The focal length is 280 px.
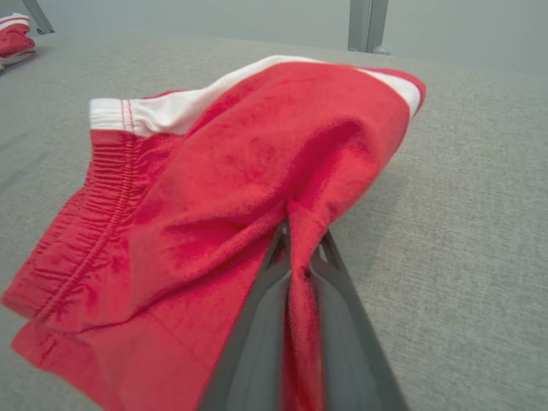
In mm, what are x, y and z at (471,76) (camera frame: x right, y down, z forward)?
(185, -122, 248)

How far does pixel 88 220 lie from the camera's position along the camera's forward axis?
141 millimetres

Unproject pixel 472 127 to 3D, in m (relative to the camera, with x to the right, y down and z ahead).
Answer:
(0.143, -0.057, 0.191)

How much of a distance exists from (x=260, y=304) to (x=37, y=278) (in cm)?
12.1

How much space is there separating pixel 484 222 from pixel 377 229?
5.8 cm

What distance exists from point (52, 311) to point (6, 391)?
0.155 ft

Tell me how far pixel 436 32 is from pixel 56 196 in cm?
62.3

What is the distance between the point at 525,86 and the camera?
229mm

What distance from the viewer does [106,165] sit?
14.0 cm

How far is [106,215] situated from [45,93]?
0.25m

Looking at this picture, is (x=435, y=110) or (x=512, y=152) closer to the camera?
(x=512, y=152)

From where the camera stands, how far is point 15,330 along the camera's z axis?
146 mm

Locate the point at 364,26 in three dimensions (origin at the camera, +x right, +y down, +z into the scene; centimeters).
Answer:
(17.8, -35.3, 53.7)

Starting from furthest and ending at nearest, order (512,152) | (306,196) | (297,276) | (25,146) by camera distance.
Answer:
(25,146), (512,152), (306,196), (297,276)

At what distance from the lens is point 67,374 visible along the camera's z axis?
0.410 ft

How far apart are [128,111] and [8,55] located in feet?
1.22

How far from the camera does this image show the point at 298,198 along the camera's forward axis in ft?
0.33

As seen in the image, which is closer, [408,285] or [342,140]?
[342,140]

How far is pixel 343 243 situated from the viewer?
0.14 meters

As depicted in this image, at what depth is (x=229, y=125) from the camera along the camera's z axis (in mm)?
117

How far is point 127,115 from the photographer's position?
0.452 feet

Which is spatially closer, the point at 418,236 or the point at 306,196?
the point at 306,196

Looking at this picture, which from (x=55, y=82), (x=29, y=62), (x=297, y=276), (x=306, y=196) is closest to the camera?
(x=297, y=276)
